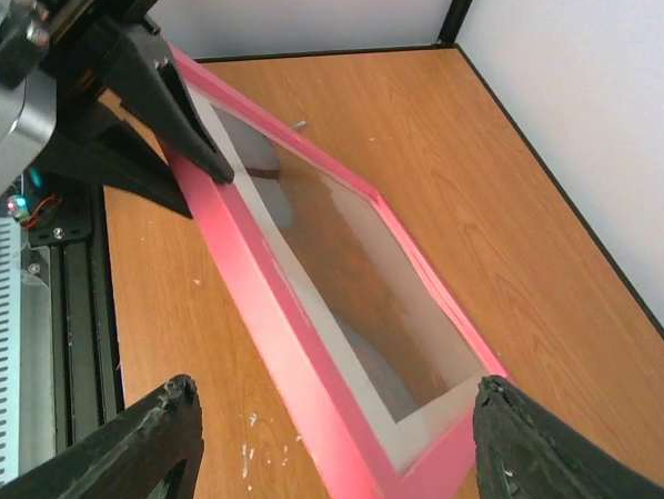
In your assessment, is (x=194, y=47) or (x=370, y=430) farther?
(x=194, y=47)

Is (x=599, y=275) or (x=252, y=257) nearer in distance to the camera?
(x=252, y=257)

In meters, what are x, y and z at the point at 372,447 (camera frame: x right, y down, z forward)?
(0.016, 0.078, 0.171)

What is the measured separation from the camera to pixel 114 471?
2.42 inches

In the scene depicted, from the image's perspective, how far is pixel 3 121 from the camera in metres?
0.12

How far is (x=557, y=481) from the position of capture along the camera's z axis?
0.205 feet

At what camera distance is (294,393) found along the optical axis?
0.17 metres

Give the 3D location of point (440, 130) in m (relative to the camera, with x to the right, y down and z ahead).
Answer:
(0.191, -0.210, 0.764)

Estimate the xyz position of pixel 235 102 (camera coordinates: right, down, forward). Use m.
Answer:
(-0.079, -0.121, 0.355)

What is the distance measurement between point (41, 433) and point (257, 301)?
0.38 metres

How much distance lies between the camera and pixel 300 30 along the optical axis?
0.85m

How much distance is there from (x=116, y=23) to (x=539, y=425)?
0.19 meters

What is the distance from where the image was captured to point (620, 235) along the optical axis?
0.68 metres

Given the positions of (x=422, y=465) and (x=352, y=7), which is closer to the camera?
(x=422, y=465)

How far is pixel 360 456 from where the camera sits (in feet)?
0.52

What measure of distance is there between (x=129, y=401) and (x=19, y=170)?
15.57 inches

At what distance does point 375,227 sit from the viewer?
51.6 cm

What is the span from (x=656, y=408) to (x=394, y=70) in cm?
68.5

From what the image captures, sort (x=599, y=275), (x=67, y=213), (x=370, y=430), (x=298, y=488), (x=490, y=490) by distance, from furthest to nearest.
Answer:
(x=599, y=275)
(x=67, y=213)
(x=298, y=488)
(x=370, y=430)
(x=490, y=490)

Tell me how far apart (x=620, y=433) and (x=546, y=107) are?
0.53 metres

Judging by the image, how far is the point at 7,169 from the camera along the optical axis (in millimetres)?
128

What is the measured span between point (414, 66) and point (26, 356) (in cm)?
78.7

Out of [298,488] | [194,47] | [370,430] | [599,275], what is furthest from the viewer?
[194,47]
